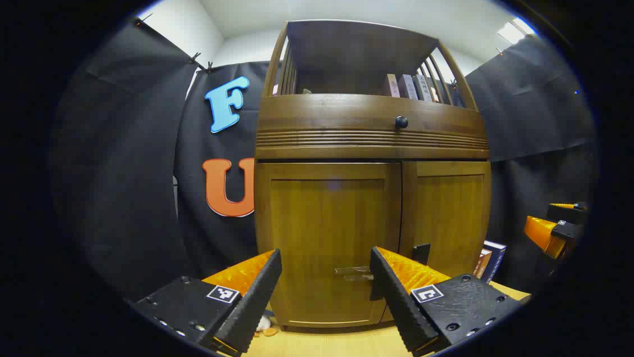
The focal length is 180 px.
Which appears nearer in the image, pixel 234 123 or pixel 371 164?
pixel 371 164

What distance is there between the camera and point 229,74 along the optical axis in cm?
79.1

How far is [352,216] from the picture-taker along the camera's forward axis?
12.51 inches

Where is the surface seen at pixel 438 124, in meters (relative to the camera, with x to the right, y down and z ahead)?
(0.266, -0.135, 0.314)

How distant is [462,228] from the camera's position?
0.307 meters

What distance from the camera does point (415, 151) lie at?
314mm

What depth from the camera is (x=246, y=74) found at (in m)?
0.815

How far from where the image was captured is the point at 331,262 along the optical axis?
31.8cm

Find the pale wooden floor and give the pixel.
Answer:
(332, 347)

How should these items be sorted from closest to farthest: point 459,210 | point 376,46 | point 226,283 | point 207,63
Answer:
point 226,283, point 459,210, point 376,46, point 207,63

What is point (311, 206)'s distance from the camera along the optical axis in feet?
1.048

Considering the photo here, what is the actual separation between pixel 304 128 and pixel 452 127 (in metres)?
0.335

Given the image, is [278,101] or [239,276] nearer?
[239,276]

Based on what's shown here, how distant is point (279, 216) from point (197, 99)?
892mm

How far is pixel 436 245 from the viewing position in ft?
1.012

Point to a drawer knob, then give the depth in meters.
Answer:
(401, 122), 0.310 meters

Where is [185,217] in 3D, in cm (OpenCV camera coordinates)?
(-64.7, 22.3, 69.4)

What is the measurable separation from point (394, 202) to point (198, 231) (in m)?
0.874

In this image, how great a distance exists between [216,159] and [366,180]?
723 mm
